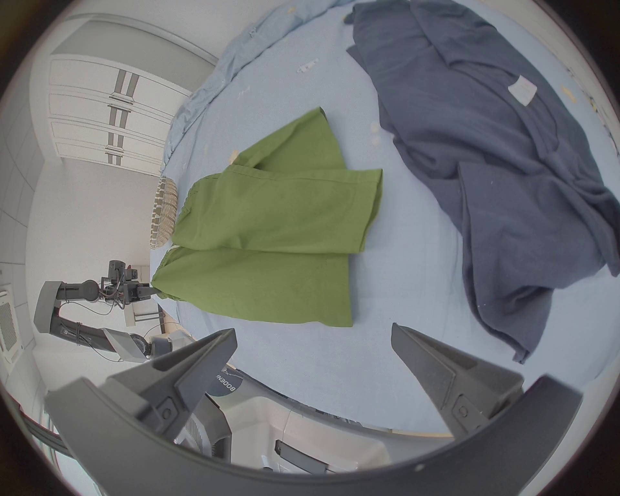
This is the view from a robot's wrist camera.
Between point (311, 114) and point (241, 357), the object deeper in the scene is point (241, 357).
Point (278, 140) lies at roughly 204 mm from the camera.
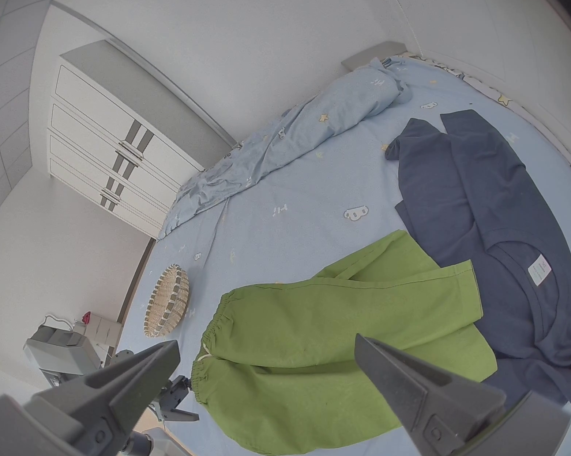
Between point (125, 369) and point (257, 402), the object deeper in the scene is point (257, 402).
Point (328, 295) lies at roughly 290 mm from the camera.
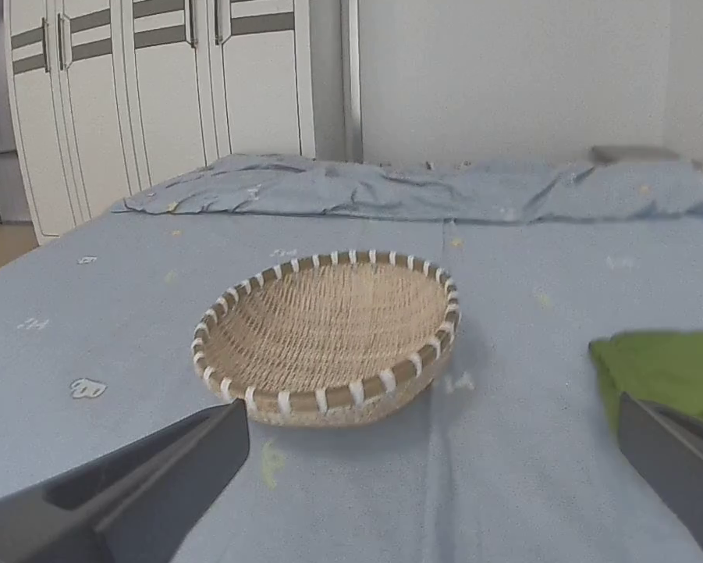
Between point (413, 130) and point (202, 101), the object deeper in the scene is point (413, 130).
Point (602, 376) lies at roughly 370 mm from the camera.
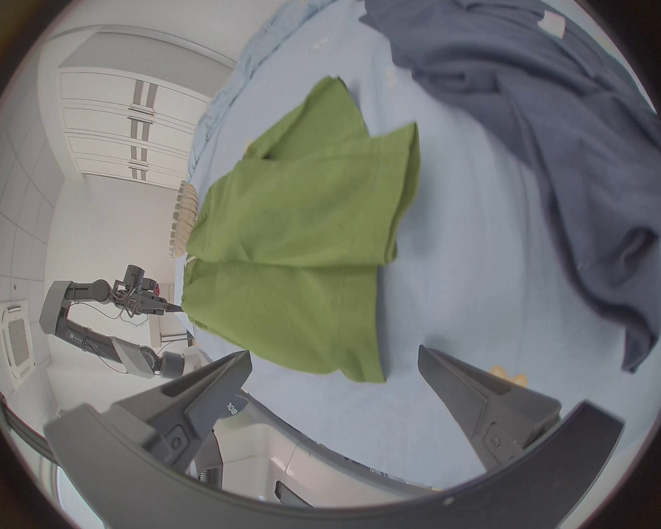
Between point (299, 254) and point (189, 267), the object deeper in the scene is point (189, 267).
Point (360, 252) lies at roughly 100 mm from the camera.
